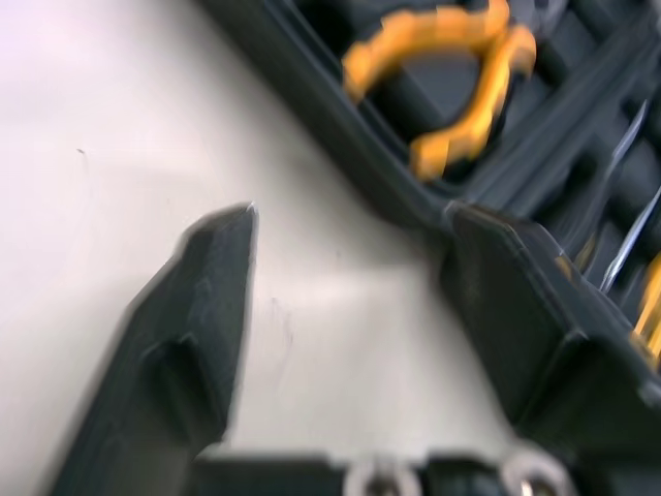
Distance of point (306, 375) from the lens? 10.9 cm
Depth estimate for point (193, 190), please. 11.7 cm
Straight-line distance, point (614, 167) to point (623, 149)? 1.1 cm
